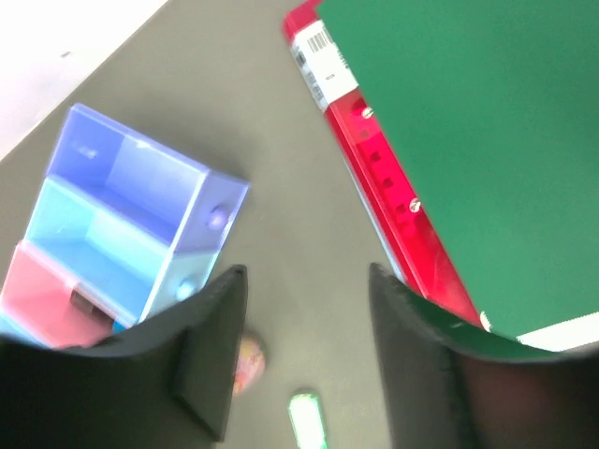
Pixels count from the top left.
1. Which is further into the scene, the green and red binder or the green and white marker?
The green and white marker.
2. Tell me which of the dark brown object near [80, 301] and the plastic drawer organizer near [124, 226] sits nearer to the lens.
The plastic drawer organizer.
